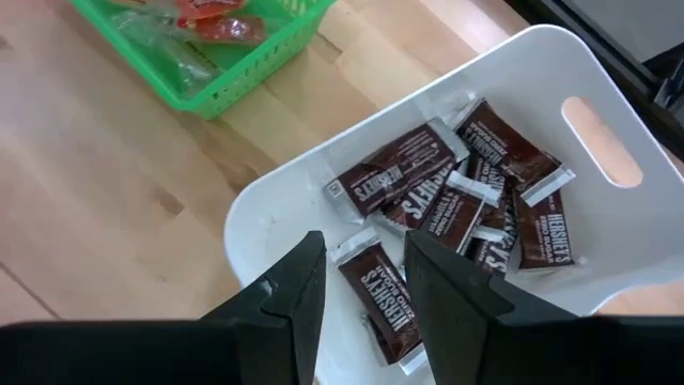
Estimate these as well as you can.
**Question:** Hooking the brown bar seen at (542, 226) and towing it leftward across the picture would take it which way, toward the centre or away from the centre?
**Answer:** toward the centre

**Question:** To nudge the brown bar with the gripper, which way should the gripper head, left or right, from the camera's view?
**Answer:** right

